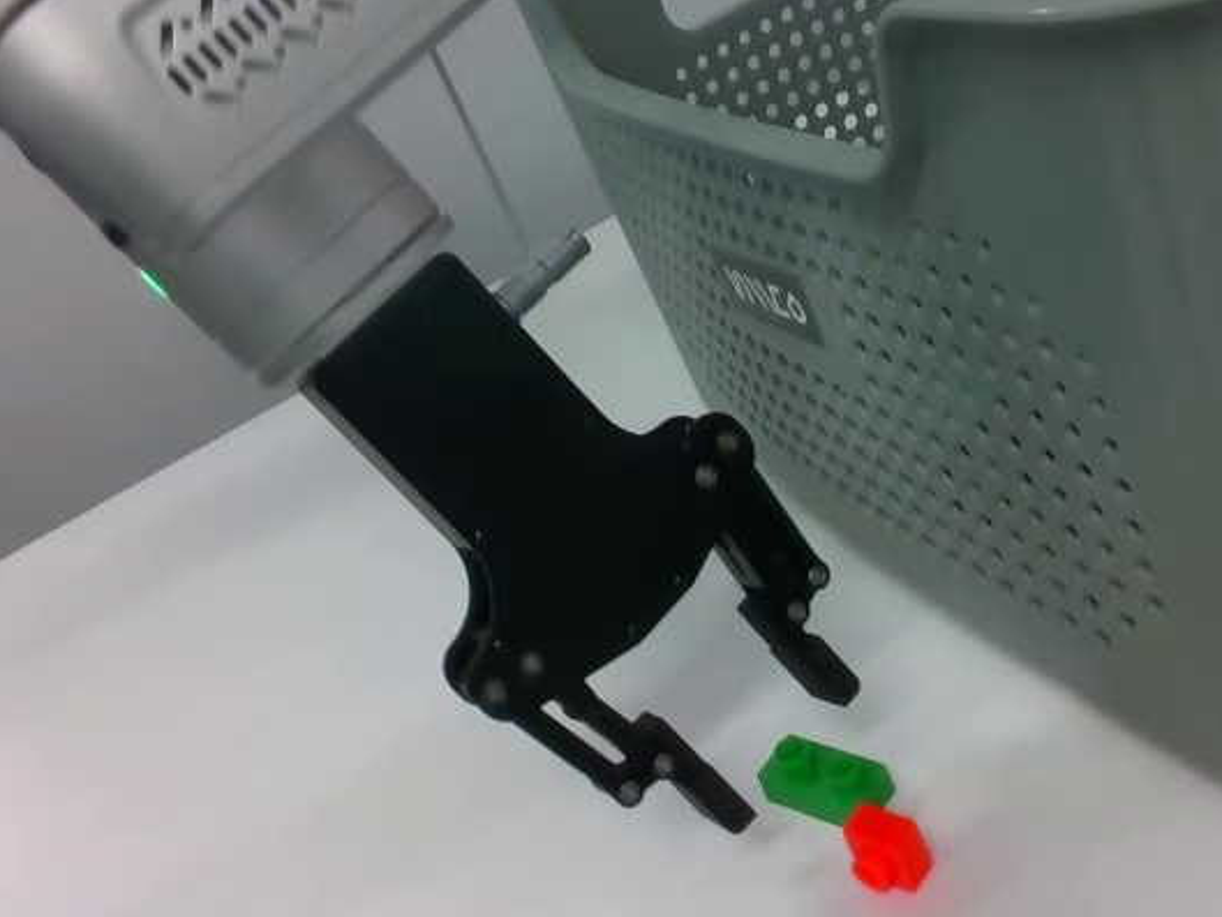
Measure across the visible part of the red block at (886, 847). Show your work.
Real span: about 1.8 cm
Edges: (851, 847), (929, 847)
Apparent span = 929 - 851 = 78 px
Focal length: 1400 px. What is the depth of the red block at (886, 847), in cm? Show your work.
Depth = focal length * real span / apparent span = 1400 * 1.8 / 78 = 32.3 cm
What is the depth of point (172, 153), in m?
0.24
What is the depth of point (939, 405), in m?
0.32
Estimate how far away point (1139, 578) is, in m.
0.29
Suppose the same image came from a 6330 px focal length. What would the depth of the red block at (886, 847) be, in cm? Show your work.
Depth = focal length * real span / apparent span = 6330 * 1.8 / 78 = 146.1 cm
